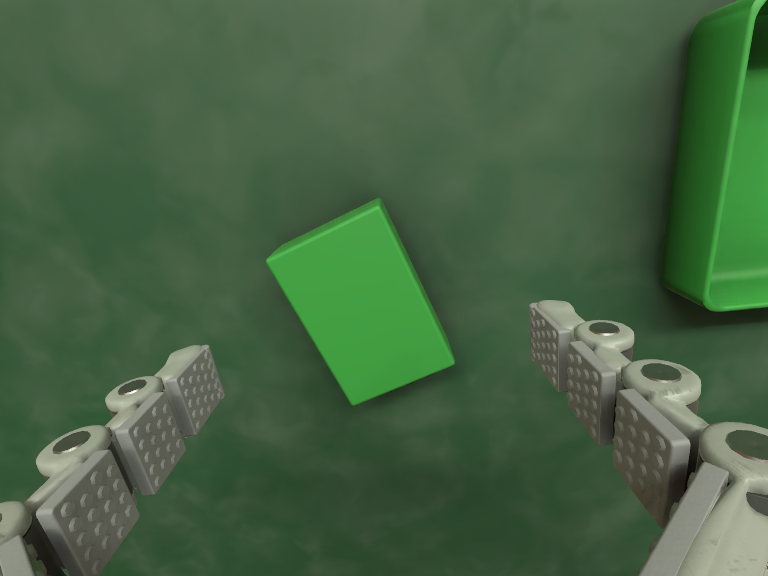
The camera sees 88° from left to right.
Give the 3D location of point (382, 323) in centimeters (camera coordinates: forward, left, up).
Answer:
(19.5, 0.1, -1.7)

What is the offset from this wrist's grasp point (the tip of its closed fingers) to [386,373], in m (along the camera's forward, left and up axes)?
(0.056, -0.006, -0.021)

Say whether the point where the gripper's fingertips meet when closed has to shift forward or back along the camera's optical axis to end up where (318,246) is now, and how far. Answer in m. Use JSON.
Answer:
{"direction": "forward", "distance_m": 0.034}

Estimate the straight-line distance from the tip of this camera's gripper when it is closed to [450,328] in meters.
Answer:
0.09

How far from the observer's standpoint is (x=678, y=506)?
6.2 centimetres

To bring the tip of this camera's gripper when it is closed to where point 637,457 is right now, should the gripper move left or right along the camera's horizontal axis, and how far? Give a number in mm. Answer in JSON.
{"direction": "right", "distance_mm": 59}

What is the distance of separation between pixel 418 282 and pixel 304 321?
0.06 meters

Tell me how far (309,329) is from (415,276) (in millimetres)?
58

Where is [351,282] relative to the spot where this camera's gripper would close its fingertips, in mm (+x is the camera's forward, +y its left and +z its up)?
(40, 10, 26)

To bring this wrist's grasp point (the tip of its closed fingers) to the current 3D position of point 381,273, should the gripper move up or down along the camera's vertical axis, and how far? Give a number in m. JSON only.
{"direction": "up", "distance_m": 0.030}

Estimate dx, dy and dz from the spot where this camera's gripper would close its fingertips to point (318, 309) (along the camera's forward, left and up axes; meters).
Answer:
(0.045, 0.027, 0.013)

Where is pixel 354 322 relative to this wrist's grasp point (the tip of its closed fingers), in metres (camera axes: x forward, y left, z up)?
(0.047, 0.010, 0.006)

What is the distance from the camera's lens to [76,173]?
20.1cm

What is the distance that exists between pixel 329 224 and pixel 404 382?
89 mm

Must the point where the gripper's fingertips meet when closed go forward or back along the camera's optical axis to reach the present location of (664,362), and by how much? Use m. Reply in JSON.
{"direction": "back", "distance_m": 0.052}

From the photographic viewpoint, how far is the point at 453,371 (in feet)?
0.78

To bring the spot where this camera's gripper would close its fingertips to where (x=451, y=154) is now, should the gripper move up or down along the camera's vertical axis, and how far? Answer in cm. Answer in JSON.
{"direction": "up", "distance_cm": 8.9}

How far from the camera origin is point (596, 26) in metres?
0.18

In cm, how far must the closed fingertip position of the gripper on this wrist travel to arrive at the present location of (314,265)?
5.7

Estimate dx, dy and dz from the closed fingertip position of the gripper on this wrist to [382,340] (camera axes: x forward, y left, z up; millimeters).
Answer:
(50, -4, -3)
